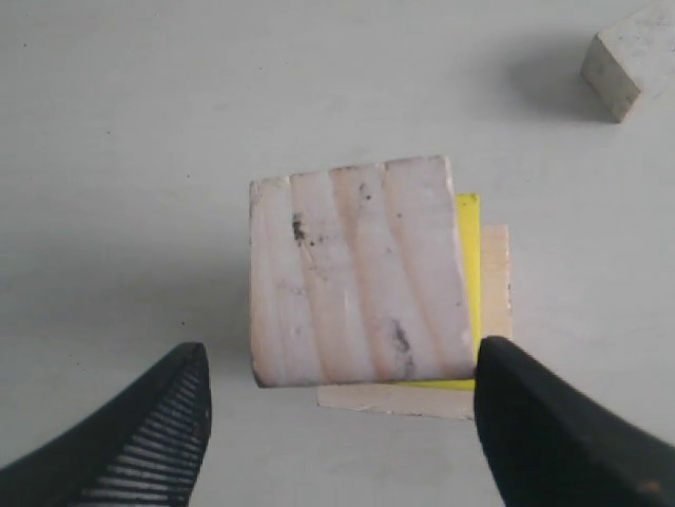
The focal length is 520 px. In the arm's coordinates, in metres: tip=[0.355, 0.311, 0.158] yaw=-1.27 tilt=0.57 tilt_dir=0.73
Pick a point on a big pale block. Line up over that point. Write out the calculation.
Big pale block: at (360, 285)
Going straight down, the gripper lands at: (342, 379)
Gap right in the image ≈ 0.004 m
Gap up in the image ≈ 0.021 m
Image right, in the arm's axes = (cos(yaw), sin(yaw)) = (cos(-1.27), sin(-1.27)) = (0.296, -0.955)
Image up, in the arm's axes = (-sin(yaw), cos(yaw)) = (0.955, 0.296)
Move = gap right × image right + gap up × image up = 0.004 × (0.296, -0.955) + 0.021 × (0.955, 0.296) = (0.021, 0.002) m
Goal = tip + move = (0.355, 0.311) + (0.021, 0.002) = (0.376, 0.313) m
Distance to move = √(0.021² + 0.002²) = 0.021 m
Already lined up (within 0.02 m)? 0.021 ≥ 0.02, so no
